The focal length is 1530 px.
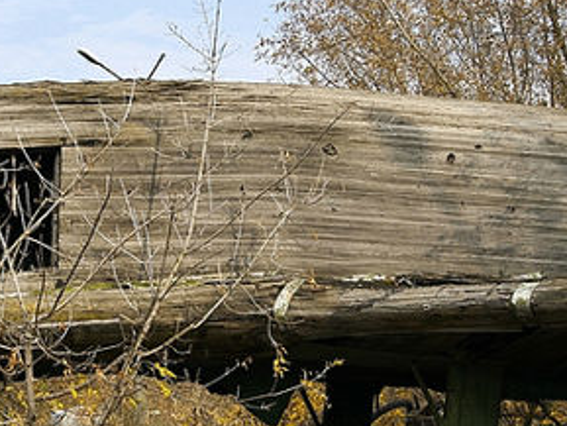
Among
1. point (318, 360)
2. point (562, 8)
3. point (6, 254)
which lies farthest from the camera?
point (562, 8)

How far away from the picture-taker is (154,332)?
11050 mm

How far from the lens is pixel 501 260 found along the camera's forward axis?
11711 mm

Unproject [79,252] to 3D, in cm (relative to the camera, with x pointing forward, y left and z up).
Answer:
(1070, 143, -28)

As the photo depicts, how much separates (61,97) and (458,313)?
333cm

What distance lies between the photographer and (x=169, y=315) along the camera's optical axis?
10783 mm

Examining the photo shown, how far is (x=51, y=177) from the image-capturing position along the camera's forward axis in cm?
1156

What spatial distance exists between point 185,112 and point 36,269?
1.62 meters

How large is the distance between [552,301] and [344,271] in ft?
5.65

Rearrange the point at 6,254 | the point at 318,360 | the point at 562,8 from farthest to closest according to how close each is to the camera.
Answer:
the point at 562,8
the point at 318,360
the point at 6,254

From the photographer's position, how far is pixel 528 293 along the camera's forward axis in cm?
1034

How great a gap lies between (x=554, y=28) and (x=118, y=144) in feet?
34.3

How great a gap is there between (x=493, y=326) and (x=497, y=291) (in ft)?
1.03

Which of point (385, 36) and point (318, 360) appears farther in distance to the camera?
point (385, 36)

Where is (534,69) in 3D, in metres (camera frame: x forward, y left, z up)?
(24.36, -3.90, 2.25)

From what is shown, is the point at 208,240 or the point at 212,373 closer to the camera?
the point at 208,240

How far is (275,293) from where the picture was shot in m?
10.9

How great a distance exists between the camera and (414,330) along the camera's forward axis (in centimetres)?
1080

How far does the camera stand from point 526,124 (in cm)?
1202

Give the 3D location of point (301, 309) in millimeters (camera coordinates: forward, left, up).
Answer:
(10710, -116, -665)

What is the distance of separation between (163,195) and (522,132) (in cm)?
284

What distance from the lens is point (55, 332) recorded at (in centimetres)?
1057
